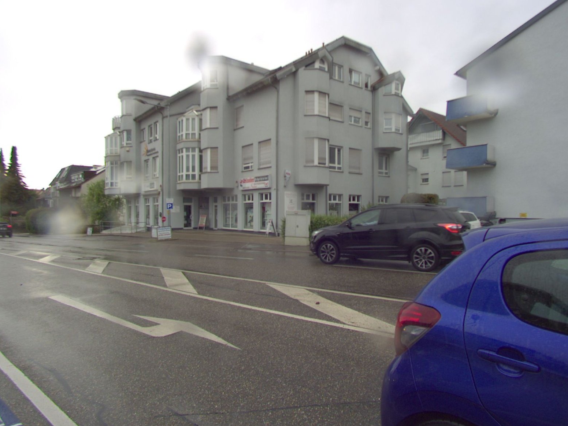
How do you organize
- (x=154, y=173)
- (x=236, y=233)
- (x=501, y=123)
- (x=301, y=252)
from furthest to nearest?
(x=154, y=173)
(x=236, y=233)
(x=501, y=123)
(x=301, y=252)

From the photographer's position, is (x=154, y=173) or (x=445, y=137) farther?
(x=445, y=137)

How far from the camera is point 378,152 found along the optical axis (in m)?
27.9

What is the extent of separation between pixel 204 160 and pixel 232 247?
35.8 feet

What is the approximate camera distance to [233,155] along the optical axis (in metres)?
26.0

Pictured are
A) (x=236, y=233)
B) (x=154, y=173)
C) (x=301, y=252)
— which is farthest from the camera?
(x=154, y=173)

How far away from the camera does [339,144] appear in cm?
2527

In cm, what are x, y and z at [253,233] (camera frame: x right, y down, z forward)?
(-201, 133, 2415)

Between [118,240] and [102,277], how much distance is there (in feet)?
56.5

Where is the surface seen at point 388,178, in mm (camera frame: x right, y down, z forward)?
(8111, -2574, 28734)

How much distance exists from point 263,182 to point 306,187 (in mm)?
2741

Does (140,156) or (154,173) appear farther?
(140,156)

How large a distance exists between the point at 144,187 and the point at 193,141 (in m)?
7.37

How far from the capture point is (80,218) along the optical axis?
4726cm

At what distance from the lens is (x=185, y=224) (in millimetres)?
29392

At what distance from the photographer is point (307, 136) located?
72.9 feet

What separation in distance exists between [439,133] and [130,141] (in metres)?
30.8

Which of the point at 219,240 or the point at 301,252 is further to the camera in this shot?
the point at 219,240

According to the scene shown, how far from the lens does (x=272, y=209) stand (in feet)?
73.7

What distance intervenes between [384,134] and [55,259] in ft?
73.1

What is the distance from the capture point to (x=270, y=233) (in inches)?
890

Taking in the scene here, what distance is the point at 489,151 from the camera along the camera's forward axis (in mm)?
19503

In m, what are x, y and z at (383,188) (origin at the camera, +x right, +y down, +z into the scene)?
(7.61, -1.82, 28.33)
